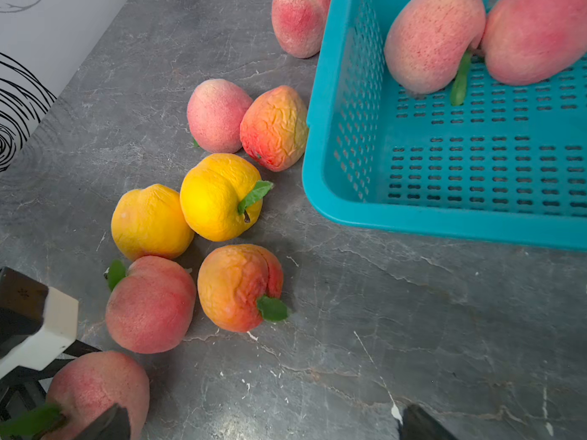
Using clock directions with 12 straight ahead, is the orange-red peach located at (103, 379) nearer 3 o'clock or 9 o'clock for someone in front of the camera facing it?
3 o'clock
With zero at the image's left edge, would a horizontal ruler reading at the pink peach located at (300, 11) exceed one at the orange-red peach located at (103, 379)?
Yes
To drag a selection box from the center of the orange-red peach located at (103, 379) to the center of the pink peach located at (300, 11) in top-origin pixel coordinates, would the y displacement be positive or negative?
Negative
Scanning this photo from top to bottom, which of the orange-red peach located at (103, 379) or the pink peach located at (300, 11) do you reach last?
The orange-red peach
